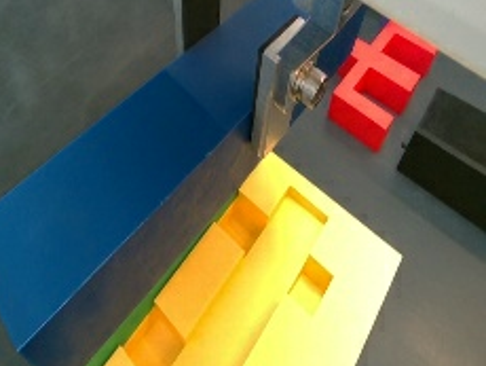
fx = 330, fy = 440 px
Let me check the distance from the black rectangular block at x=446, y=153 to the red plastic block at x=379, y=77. 11.6 centimeters
